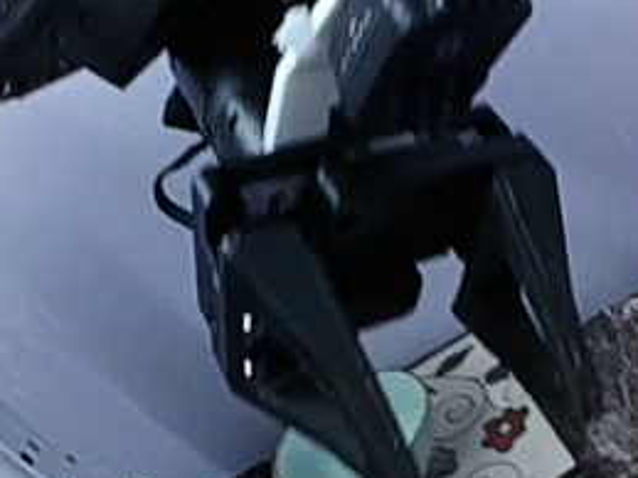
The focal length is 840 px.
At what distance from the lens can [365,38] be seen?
0.610 ft

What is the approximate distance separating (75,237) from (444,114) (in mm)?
474

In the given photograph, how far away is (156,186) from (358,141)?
403 millimetres

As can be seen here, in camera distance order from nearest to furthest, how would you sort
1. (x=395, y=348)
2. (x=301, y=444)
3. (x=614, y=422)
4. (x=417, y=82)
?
1. (x=417, y=82)
2. (x=614, y=422)
3. (x=301, y=444)
4. (x=395, y=348)

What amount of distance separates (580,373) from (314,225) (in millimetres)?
84

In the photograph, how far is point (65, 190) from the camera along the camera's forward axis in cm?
62.3

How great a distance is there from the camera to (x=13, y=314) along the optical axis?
0.65 m

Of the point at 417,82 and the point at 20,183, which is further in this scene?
the point at 20,183

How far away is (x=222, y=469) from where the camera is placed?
2.355 ft

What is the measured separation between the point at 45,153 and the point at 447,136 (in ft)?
1.43

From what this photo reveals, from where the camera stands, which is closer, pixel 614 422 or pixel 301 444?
pixel 614 422

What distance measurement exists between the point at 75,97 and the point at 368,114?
1.465ft

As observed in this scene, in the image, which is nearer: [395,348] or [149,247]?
[149,247]

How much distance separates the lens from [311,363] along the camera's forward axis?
0.21 meters

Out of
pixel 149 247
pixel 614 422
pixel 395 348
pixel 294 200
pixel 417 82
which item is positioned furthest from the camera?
pixel 395 348

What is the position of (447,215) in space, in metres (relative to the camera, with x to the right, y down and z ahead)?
(0.039, -0.007, 0.256)

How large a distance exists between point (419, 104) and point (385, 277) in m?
0.08

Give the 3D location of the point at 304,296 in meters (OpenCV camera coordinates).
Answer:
(-0.004, 0.015, 0.216)

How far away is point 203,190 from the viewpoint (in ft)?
0.77

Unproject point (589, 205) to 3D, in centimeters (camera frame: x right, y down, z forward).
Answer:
(21.6, -2.9, 65.1)

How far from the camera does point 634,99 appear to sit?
2.044 feet

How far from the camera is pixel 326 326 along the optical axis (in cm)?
21.3

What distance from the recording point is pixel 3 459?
42.4 centimetres
